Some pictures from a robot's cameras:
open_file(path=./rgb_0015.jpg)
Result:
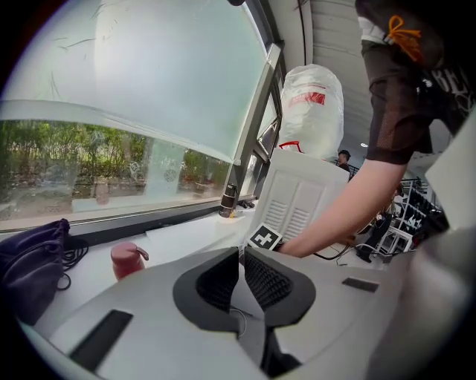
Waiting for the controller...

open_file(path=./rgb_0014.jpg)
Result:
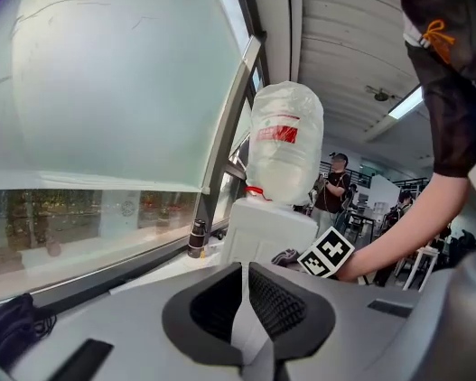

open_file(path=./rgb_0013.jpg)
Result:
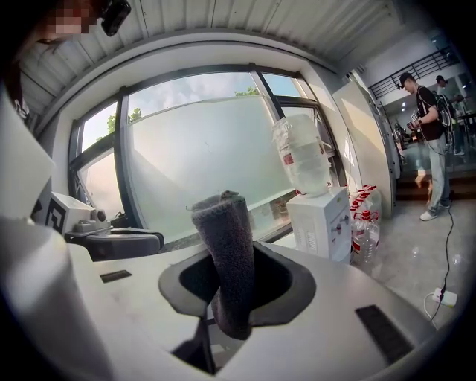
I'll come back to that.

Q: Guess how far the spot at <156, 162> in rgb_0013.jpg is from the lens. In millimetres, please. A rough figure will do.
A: Roughly 889 millimetres.
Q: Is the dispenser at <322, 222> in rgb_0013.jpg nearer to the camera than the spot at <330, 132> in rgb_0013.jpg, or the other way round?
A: The dispenser at <322, 222> in rgb_0013.jpg.
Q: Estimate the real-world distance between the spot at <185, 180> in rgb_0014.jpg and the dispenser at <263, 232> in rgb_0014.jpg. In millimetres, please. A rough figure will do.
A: Roughly 623 millimetres.
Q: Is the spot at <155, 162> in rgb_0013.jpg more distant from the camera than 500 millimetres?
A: Yes.
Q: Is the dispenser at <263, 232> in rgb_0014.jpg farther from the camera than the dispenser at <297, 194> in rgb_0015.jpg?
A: Yes.
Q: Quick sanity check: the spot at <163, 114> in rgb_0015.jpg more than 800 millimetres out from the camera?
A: No.
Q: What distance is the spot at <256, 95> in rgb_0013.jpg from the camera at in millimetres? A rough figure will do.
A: Roughly 1163 millimetres.
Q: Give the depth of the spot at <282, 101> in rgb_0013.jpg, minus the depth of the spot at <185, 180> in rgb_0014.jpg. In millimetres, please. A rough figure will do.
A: 304 millimetres.
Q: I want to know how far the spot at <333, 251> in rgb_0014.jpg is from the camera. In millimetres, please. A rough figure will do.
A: Roughly 204 millimetres.
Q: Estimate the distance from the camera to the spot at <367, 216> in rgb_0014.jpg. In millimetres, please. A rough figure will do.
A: Roughly 2810 millimetres.
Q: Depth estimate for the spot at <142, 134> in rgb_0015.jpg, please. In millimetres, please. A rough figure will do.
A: Roughly 320 millimetres.
